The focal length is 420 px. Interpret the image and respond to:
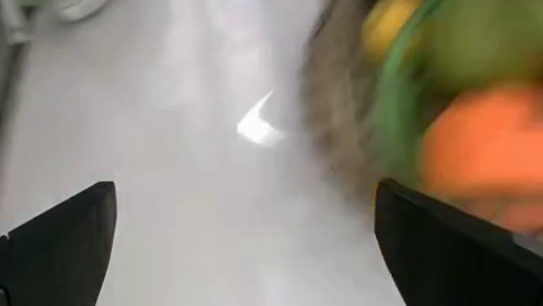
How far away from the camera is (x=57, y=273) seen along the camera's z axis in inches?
2.76

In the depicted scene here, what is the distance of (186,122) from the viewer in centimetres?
37.8

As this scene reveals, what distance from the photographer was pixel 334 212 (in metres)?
0.306

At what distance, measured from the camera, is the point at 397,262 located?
0.102m

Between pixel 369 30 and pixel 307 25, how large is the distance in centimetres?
11.5

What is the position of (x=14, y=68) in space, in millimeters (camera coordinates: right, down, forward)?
(-326, -106, 487)

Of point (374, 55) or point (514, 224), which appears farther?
point (374, 55)

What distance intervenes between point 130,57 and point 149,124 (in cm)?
10.5

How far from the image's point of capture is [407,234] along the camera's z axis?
0.096 meters

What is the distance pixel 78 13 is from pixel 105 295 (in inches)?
13.64

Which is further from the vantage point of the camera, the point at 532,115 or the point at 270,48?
the point at 270,48

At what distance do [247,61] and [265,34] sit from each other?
0.037 meters

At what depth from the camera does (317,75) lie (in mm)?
368

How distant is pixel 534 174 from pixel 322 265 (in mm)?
134

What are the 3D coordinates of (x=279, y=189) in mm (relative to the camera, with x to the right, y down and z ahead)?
(4, 27, 324)

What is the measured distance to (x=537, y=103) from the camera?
232 millimetres

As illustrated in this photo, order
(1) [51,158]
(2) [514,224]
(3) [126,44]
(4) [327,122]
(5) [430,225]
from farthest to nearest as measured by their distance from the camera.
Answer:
(3) [126,44] → (1) [51,158] → (4) [327,122] → (2) [514,224] → (5) [430,225]

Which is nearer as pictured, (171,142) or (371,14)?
(371,14)

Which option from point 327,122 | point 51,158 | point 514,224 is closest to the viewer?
point 514,224

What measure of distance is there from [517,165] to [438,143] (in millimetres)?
37

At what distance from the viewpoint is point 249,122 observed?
36.2 centimetres

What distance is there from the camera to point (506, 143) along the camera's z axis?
21.8 cm

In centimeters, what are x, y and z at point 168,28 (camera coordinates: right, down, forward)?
(-11.6, -14.0, 45.5)
